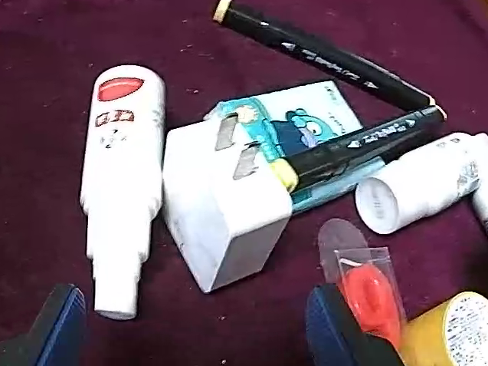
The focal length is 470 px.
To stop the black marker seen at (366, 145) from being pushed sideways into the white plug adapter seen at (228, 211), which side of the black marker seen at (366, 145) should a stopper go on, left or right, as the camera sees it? left
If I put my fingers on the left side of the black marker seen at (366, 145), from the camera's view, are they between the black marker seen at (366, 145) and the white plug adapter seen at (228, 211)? yes
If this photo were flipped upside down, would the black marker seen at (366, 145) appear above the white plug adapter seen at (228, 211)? no
